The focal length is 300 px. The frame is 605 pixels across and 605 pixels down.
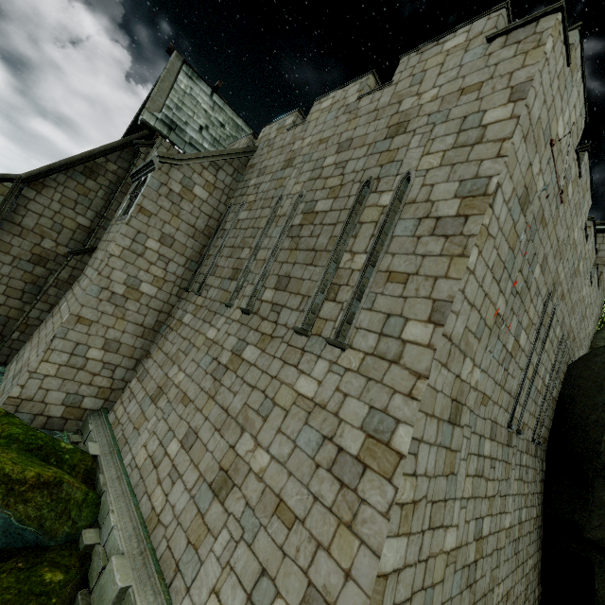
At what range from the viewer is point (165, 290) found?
10719 millimetres

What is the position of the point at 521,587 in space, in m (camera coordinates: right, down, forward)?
(5.93, 7.73, 8.20)

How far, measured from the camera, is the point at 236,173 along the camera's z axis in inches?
460

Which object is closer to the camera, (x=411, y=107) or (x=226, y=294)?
(x=411, y=107)

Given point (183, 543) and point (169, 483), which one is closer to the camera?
point (183, 543)

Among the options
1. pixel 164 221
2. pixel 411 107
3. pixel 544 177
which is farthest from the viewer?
pixel 164 221

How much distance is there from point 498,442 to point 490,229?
189 inches

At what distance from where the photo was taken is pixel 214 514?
4.88 m

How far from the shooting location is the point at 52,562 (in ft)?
16.7

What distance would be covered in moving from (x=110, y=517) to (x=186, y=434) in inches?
75.8

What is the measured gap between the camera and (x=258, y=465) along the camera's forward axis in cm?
489

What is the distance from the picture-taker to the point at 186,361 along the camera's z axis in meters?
8.10

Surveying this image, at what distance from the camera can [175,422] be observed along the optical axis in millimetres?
6891

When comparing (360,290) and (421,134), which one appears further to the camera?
(421,134)

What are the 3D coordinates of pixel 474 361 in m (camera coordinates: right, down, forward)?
(2.86, 0.98, 5.04)

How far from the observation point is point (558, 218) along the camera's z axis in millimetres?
7012

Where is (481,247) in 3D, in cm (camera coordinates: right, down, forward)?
(266, -82, 448)

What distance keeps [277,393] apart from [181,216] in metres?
7.93

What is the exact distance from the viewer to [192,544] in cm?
480

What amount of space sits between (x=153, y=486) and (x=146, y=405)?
2.48 meters

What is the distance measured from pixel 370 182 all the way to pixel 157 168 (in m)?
7.31

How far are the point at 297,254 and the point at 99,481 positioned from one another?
6710 mm

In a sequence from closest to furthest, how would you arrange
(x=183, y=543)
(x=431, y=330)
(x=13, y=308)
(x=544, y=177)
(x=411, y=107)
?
(x=431, y=330)
(x=183, y=543)
(x=544, y=177)
(x=411, y=107)
(x=13, y=308)
